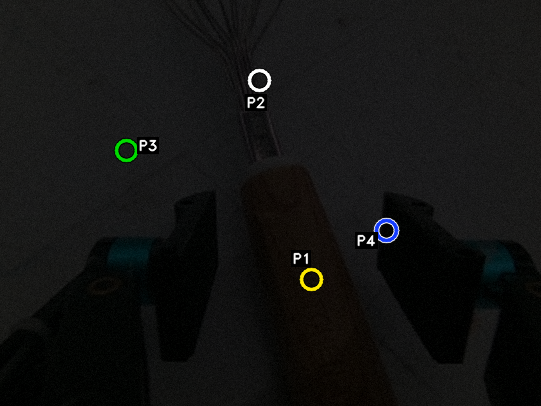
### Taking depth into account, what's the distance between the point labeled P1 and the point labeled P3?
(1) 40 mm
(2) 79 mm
(2) 79 mm

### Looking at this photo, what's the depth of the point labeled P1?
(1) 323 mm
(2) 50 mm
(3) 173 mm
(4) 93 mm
(4) 93 mm

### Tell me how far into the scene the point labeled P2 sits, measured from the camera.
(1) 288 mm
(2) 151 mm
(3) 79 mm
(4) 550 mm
(2) 151 mm

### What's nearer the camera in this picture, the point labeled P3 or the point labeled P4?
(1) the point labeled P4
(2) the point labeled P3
(1) the point labeled P4

